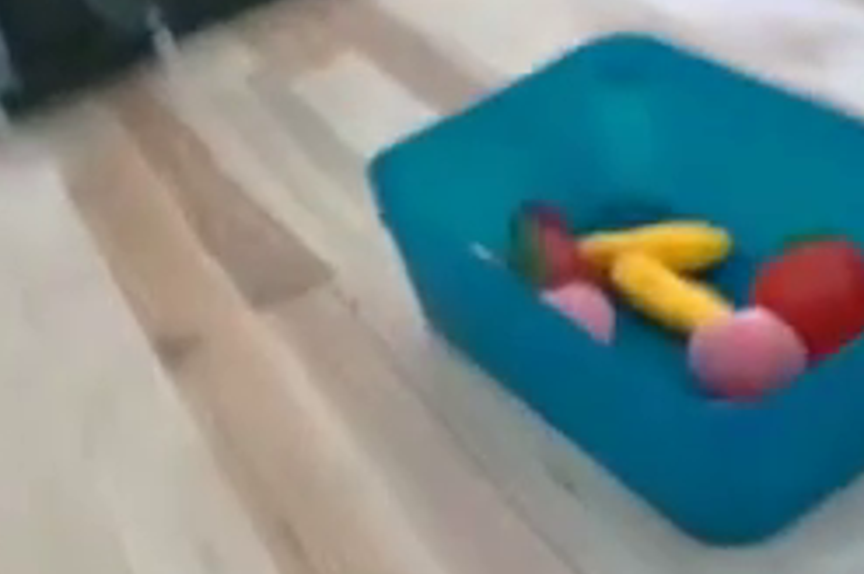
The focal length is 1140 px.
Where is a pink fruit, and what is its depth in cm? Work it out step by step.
Pixel: (743, 351)
Edges: (696, 380), (793, 331)
Span in pixels = sqrt((793 - 696)^2 + (380 - 331)^2) = 109 px
Actual span: about 3.2 cm
Depth = focal length * actual span / span in pixels = 1140 * 3.2 / 109 = 33.5 cm
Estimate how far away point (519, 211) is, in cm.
43.9
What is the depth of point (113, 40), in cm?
66.9
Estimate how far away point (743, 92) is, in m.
0.392
